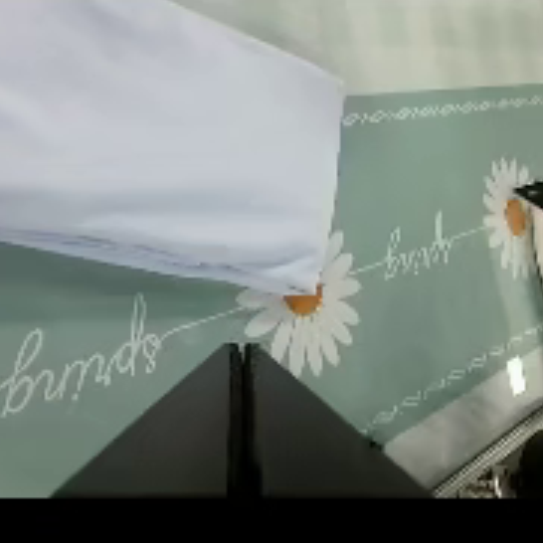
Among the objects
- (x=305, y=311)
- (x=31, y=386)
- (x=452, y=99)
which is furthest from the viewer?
(x=452, y=99)

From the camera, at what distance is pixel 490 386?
0.652 m

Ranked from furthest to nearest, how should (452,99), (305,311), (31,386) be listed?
(452,99) → (305,311) → (31,386)

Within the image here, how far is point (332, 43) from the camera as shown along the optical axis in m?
0.547

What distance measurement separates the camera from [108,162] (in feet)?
1.310

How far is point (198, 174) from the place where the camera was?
441mm

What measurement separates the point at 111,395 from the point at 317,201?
20.3 centimetres

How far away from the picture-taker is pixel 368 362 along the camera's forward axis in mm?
534

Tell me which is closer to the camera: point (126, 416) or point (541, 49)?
point (126, 416)

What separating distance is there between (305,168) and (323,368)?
0.140m

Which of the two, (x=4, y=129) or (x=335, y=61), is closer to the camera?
(x=4, y=129)

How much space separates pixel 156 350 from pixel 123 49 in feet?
0.579

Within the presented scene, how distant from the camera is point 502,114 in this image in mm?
721

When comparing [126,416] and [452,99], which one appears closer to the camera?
[126,416]

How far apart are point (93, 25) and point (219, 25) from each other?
0.316 feet

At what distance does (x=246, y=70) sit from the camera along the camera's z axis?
0.481 metres

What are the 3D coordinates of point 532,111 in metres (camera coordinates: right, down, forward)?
(0.279, -0.171, 0.770)

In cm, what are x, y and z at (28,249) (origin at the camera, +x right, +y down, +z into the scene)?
(-12.4, -1.1, 36.1)

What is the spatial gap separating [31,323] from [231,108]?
0.644 feet

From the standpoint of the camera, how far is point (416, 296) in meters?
0.585

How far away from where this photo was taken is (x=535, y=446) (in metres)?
0.647

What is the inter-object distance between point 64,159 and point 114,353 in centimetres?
10.8

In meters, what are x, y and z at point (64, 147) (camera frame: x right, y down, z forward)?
(-0.111, -0.067, 0.381)
